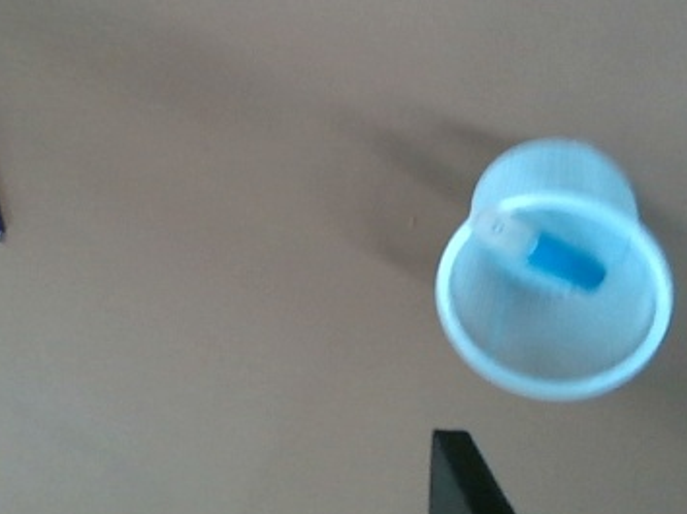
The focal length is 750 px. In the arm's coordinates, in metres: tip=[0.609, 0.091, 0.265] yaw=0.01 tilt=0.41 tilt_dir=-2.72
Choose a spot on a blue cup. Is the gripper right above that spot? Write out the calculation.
Blue cup: at (466, 326)
Where the gripper would land: (424, 156)
Error right in the image ~ 0.035 m
Error up in the image ~ -0.051 m
Image right, in the arm's axes = (cos(yaw), sin(yaw)) = (cos(0.01), sin(0.01)) = (1.000, 0.010)
Image up, in the arm's axes = (-sin(yaw), cos(yaw)) = (-0.010, 1.000)
Move = error right * image right + error up * image up = 0.035 * (1.000, 0.010) + (-0.051) * (-0.010, 1.000) = (0.036, -0.051) m
Goal = tip + move = (0.609, 0.091) + (0.036, -0.051) = (0.645, 0.040) m
Distance to move = sqrt(0.036**2 + (-0.051)**2) = 0.062 m
Lined up (within 0.02 m)? 0.062 >= 0.02, so no
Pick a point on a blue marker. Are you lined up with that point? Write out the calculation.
Blue marker: at (550, 262)
Where the gripper would land: (424, 156)
Error right in the image ~ 0.067 m
Error up in the image ~ -0.023 m
Image right, in the arm's axes = (cos(yaw), sin(yaw)) = (cos(0.01), sin(0.01)) = (1.000, 0.010)
Image up, in the arm's axes = (-sin(yaw), cos(yaw)) = (-0.010, 1.000)
Move = error right * image right + error up * image up = 0.067 * (1.000, 0.010) + (-0.023) * (-0.010, 1.000) = (0.067, -0.022) m
Goal = tip + move = (0.609, 0.091) + (0.067, -0.022) = (0.676, 0.069) m
Distance to move = sqrt(0.067**2 + (-0.022)**2) = 0.071 m
Lined up (within 0.02 m)? 0.071 >= 0.02, so no
